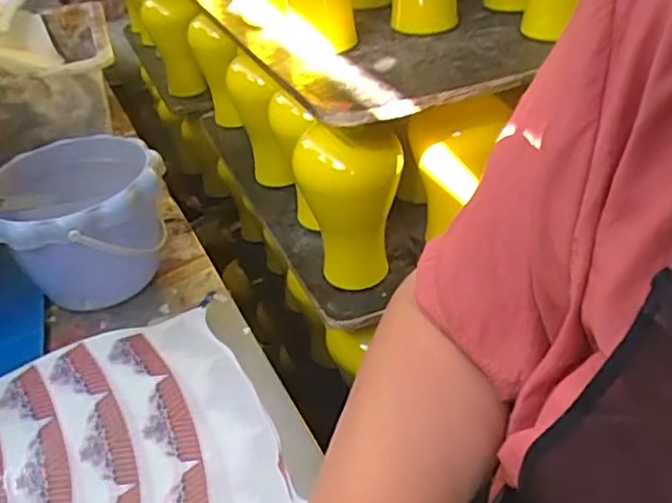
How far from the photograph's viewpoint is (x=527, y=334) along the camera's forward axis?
29.5cm

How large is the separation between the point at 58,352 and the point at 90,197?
16.7cm

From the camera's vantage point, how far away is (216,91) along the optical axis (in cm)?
115.5

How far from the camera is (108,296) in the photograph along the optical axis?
0.60 m

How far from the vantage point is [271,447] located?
1.467ft

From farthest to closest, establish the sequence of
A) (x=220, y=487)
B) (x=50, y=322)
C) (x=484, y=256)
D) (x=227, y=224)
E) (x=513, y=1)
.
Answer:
(x=227, y=224), (x=513, y=1), (x=50, y=322), (x=220, y=487), (x=484, y=256)

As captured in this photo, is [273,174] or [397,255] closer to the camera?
[397,255]

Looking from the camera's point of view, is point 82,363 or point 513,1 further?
point 513,1

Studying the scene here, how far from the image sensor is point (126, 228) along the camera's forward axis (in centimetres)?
52.5

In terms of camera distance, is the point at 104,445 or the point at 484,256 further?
the point at 104,445

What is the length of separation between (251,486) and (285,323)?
32.66 inches

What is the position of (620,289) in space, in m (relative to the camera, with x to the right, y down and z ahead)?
(0.099, 0.013, 0.224)

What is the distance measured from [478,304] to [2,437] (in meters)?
0.37

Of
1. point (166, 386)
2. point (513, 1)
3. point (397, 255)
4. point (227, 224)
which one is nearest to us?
point (166, 386)

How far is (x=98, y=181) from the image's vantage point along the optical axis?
628mm

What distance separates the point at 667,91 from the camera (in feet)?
0.65

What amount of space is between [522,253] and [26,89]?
2.077 feet

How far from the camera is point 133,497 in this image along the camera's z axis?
16.77 inches

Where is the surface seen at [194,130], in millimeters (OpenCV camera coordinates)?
(-291, -249, 1317)

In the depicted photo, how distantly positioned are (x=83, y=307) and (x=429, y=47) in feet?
1.39

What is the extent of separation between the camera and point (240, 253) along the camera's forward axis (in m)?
1.34

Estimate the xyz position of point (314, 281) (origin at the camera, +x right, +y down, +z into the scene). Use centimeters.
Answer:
(-2.4, 3.4, 71.7)

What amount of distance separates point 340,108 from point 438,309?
0.25 metres
